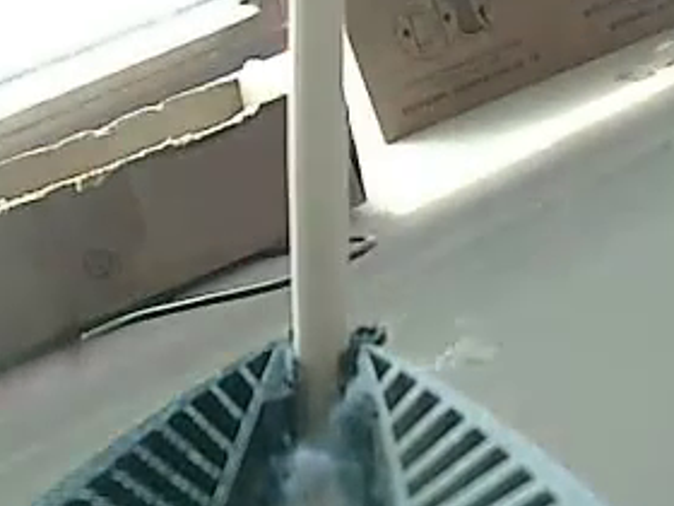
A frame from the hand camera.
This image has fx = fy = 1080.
What's the camera depth reading for the point at (34,220) in m? Digits only. Answer: 0.351
Tell me how far into the scene the point at (6,367) sits, measured from the camera. Give it in m. Digits only. Answer: 0.364
What's the range from the camera to the point at (598,71) in m? Digits only. Answer: 0.463
